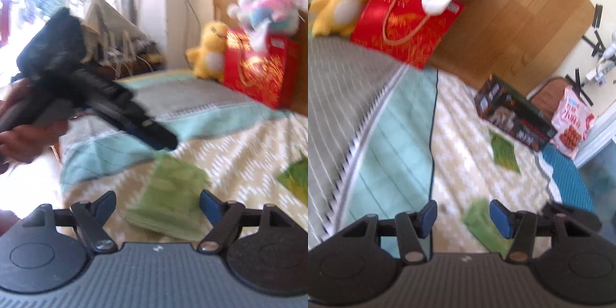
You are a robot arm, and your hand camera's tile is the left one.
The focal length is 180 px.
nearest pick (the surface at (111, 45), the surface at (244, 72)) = surface at (244, 72)
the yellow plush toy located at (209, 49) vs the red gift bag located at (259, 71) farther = yellow plush toy
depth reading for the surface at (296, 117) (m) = 0.323
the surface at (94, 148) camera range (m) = 0.263
